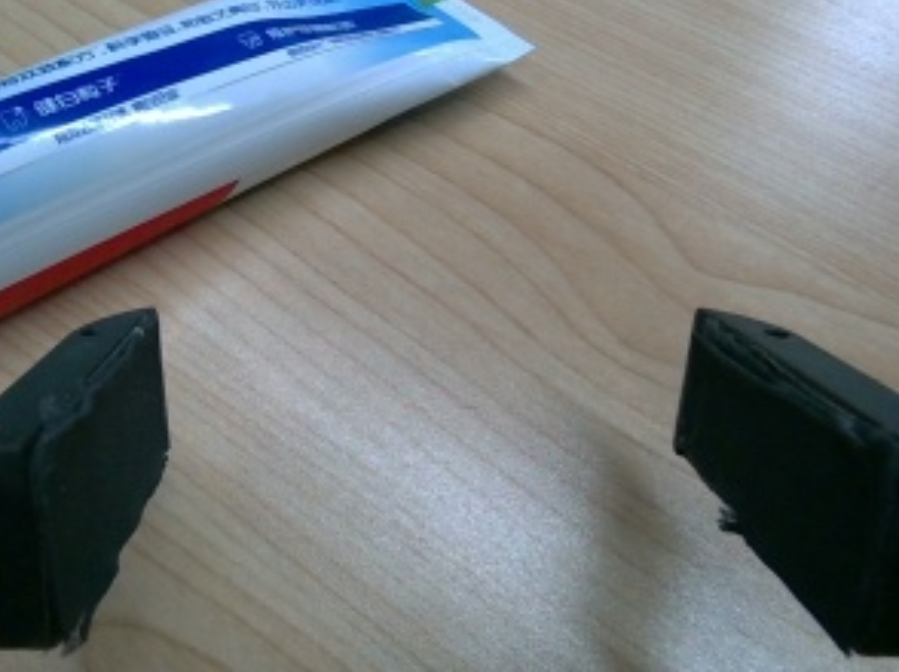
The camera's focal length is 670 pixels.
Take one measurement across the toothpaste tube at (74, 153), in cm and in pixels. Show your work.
Actual size ~ 3.7 cm
Endpoints: (32, 67), (122, 251)
Size in the image = sqrt((122 - 32)**2 + (251 - 67)**2) = 205 px
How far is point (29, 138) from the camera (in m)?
0.11
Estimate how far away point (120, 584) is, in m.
0.11
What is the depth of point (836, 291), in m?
0.13
